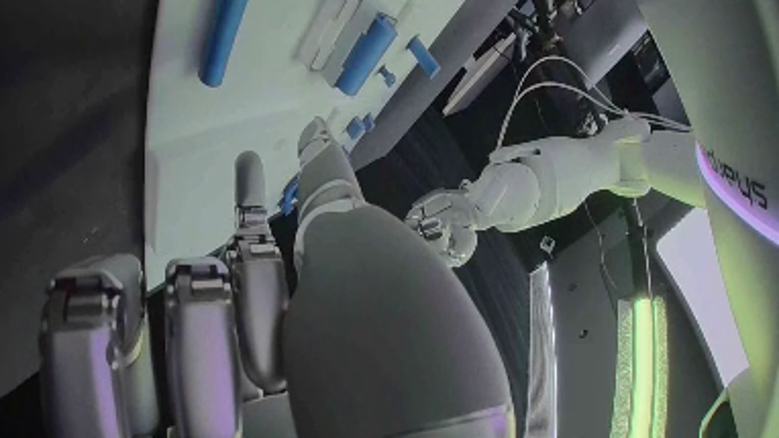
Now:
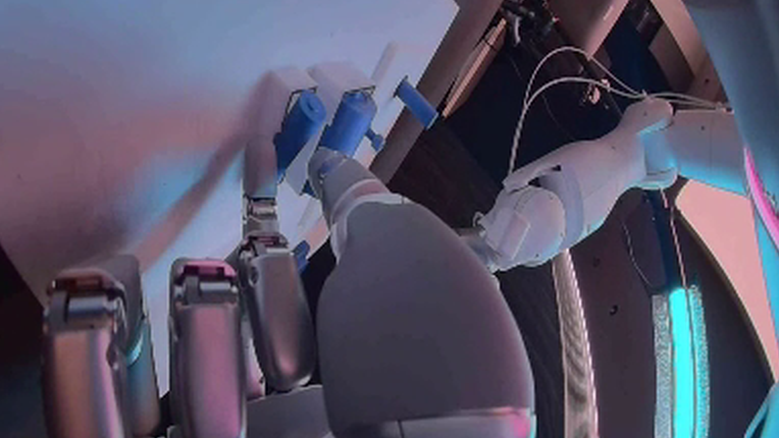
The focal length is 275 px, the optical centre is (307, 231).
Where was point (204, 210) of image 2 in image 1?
[267, 67]
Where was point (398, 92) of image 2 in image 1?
[410, 47]
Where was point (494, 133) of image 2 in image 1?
[491, 142]
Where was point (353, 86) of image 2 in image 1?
[384, 11]
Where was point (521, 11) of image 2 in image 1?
[528, 25]
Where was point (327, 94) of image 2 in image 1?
[366, 10]
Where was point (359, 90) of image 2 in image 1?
[387, 17]
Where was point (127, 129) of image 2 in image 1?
out of view
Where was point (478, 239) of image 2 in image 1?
[462, 199]
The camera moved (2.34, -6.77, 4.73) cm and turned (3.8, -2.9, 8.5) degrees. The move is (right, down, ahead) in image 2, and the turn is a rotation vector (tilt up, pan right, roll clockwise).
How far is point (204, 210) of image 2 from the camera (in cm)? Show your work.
Same point in image 1: (267, 67)
Lens distortion: too large to triangulate
Estimated depth ≈ 14.0 cm
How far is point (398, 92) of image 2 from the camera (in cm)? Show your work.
Same point in image 1: (410, 47)
Lens distortion: too large to triangulate
Estimated depth ≈ 23.7 cm
